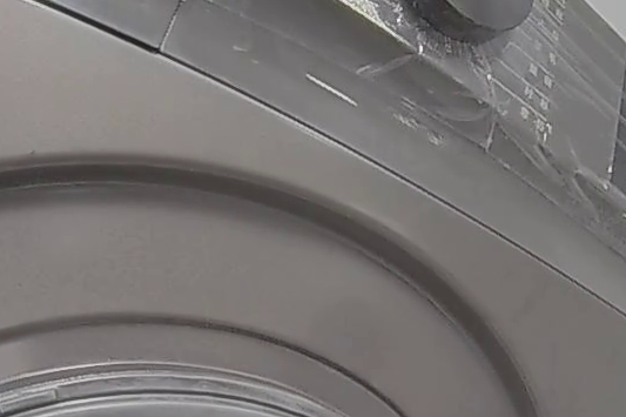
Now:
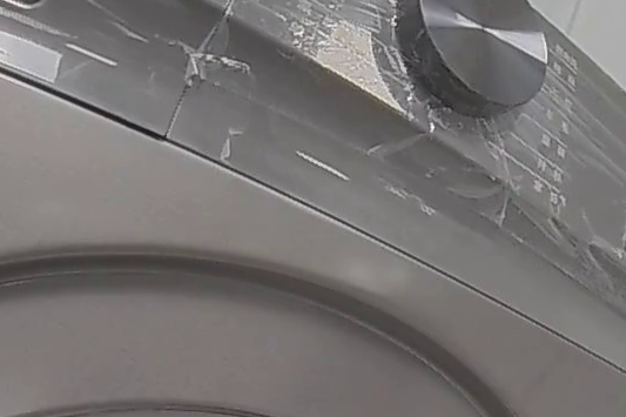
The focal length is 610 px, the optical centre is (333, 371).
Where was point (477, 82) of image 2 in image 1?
[466, 7]
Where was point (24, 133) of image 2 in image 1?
[20, 44]
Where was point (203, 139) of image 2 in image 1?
[196, 52]
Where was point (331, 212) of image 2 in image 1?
[321, 129]
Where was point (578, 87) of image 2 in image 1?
[566, 21]
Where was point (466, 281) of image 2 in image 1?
[454, 203]
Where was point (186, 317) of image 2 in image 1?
[177, 231]
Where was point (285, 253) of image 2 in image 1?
[276, 167]
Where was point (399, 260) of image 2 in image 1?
[388, 179]
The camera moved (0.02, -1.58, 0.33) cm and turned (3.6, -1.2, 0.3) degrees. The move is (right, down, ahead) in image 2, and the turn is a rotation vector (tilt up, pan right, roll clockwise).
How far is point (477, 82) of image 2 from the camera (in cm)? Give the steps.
Match in image 1: (466, 7)
Lens distortion: too large to triangulate
Estimated depth ≈ 18.7 cm
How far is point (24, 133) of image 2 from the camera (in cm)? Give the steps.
Match in image 1: (20, 44)
Lens distortion: too large to triangulate
Estimated depth ≈ 15.1 cm
